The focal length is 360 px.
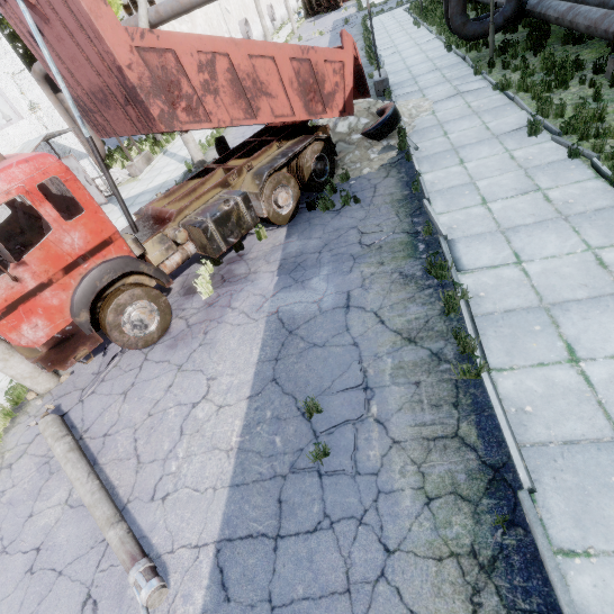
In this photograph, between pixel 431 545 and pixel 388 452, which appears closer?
pixel 431 545

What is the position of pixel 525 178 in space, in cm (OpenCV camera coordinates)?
(452, -266, 741)

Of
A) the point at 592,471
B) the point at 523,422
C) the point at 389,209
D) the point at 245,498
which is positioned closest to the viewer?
the point at 592,471

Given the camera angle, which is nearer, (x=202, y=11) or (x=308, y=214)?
(x=308, y=214)

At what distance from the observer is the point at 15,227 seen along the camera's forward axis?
7.44 meters

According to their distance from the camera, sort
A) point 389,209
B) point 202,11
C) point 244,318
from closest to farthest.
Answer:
point 244,318, point 389,209, point 202,11

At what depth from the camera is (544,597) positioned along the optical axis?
10.0 ft

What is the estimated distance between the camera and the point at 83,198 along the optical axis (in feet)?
18.8

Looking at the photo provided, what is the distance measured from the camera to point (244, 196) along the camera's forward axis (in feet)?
25.4

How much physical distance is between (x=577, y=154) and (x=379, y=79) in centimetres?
961

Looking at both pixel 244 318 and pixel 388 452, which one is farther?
pixel 244 318

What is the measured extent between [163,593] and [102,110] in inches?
317

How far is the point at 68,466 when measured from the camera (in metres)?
5.37

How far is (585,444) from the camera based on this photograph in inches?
148

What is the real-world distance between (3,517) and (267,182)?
7.69m

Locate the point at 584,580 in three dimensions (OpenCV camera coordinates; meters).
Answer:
(2.36, 2.33, 3.06)

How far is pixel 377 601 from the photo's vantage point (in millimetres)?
3394

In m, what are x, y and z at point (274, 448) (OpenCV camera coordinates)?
(-0.43, 1.90, 4.86)

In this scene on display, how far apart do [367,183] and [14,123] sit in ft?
45.5

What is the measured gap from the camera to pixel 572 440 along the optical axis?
12.5 ft

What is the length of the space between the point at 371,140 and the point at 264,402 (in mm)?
8876

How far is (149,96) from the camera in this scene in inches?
233

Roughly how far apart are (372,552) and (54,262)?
19.5 ft
